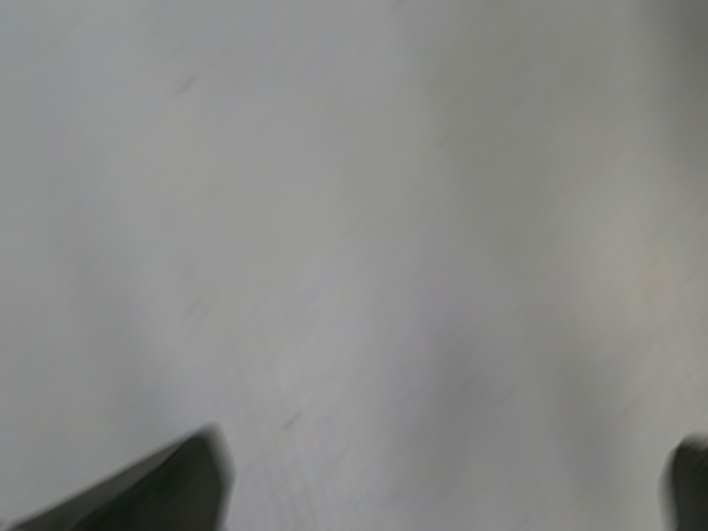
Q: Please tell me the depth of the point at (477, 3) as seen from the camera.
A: The depth of the point at (477, 3) is 250 mm.
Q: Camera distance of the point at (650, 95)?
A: From the lens, the point at (650, 95) is about 240 mm away.
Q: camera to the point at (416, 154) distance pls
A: The point at (416, 154) sits 251 mm from the camera.
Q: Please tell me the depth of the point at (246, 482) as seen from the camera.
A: From the lens, the point at (246, 482) is about 256 mm away.
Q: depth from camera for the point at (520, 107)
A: The point at (520, 107) lies at roughly 246 mm from the camera.
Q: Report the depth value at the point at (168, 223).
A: From the viewpoint of this photo, the point at (168, 223) is 264 mm away.
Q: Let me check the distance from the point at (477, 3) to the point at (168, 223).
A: The Euclidean distance from the point at (477, 3) to the point at (168, 223) measures 102 mm.
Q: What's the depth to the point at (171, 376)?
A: Looking through the camera, the point at (171, 376) is about 262 mm away.
